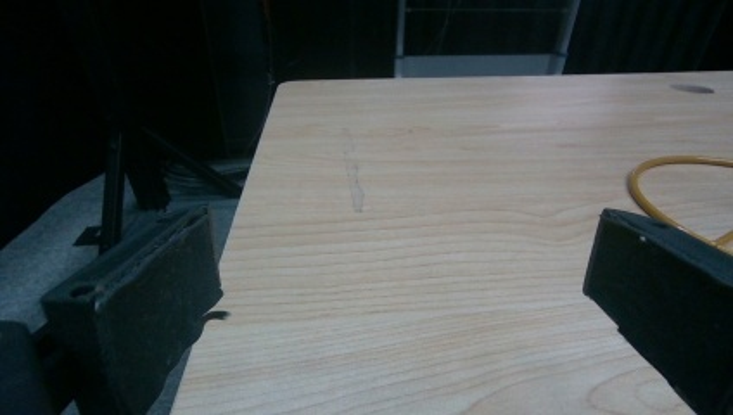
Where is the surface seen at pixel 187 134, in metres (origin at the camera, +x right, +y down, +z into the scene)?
(-0.675, -0.279, 1.408)

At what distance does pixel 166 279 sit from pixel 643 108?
20.84 inches

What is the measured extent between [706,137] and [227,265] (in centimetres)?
44.5

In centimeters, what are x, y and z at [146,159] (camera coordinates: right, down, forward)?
(-74.7, -16.3, 126.4)

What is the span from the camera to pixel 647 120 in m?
0.401

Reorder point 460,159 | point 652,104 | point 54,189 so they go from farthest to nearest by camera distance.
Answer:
point 54,189, point 652,104, point 460,159

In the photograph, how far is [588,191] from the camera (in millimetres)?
272

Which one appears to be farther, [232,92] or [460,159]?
[232,92]

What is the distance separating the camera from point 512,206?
10.08 inches

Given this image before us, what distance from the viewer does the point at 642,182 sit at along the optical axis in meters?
0.284

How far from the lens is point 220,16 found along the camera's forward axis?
1307mm

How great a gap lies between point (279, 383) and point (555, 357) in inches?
4.51

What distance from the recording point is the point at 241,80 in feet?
4.692

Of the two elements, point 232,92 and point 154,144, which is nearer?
point 154,144

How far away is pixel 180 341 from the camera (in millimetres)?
74

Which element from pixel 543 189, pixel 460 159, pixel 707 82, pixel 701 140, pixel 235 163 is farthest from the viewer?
pixel 235 163

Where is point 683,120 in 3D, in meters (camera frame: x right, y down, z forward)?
(0.341, -0.095, 0.401)

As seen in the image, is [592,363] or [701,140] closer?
[592,363]

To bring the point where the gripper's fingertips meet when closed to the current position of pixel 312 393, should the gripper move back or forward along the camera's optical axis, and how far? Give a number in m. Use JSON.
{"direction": "forward", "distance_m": 0.031}

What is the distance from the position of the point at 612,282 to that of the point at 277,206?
20.9 cm

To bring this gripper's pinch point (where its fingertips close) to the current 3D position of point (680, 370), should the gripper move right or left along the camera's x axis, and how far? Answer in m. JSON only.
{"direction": "right", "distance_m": 0.048}

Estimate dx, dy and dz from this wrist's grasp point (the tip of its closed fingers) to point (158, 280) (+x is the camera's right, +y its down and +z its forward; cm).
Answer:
(-4.7, 0.6, -4.6)

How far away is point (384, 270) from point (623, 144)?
0.931 feet

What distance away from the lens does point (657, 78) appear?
55.5cm

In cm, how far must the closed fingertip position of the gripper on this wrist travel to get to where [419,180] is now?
17.7

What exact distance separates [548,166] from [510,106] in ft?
0.520

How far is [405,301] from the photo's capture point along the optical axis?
0.184 meters
